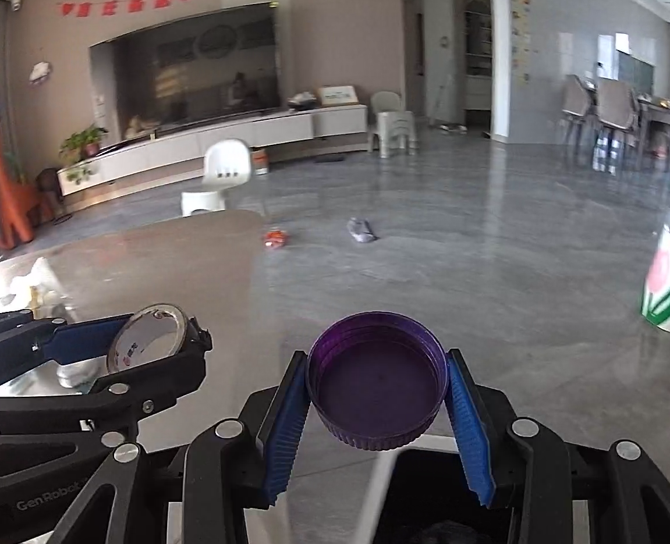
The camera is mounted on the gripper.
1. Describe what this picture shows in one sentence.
A gripper with blue pads holds a purple cap in a home with a shiny grey floor, with a television, a long white cabinet and several chairs in the background.
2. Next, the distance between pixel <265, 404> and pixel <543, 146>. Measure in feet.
13.7 ft
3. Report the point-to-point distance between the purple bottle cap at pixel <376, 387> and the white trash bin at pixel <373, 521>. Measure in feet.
0.9 ft
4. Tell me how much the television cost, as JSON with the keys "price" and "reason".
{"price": null, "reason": "The photo doesn't show what the television cost."}
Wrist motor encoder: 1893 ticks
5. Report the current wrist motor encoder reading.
1893 ticks
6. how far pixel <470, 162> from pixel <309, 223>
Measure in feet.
5.3 ft
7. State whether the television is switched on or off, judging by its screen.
It looks off; the screen is dark.
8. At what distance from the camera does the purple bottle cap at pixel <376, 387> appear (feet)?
0.4 ft
